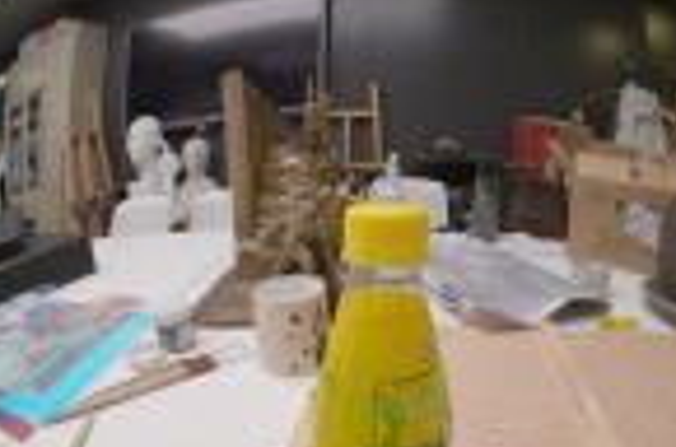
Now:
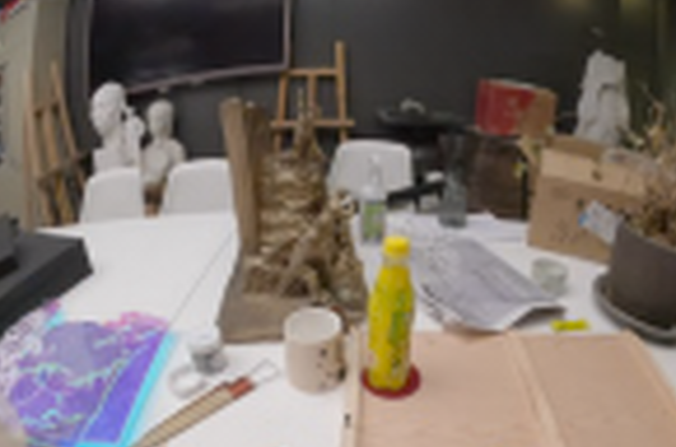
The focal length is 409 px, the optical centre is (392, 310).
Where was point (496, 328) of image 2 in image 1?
[526, 321]
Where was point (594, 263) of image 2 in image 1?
[640, 272]
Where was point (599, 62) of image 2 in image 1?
[631, 94]
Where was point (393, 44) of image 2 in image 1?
[428, 86]
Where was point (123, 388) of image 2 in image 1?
[74, 354]
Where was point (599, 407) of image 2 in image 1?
[662, 404]
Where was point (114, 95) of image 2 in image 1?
[150, 128]
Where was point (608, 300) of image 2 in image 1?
[660, 296]
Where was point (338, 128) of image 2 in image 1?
[373, 170]
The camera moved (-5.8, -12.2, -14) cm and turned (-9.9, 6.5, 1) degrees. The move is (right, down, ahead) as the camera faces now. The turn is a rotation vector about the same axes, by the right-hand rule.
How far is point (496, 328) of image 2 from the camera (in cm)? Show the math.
In image 1: (526, 321)
Lens distortion: small
With the camera's turn undone = (526, 321) rotated by (9.9, -6.5, -1) degrees = (477, 249)
Shift in y = 249 - 328 = -79 px
Pixels from centre = 249 - 310 = -61 px
Depth = (focal length * move down - pixels from centre * move ahead) / shift = (409 * (-12.2) - (-61) * (-14)) / (-79) = (-4989.8 - 854) / (-79) = -5843.8 / (-79) = 74.0 cm
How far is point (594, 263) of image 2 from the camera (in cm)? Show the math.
In image 1: (640, 272)
Lens distortion: too large to triangulate
Depth: about 105.1 cm
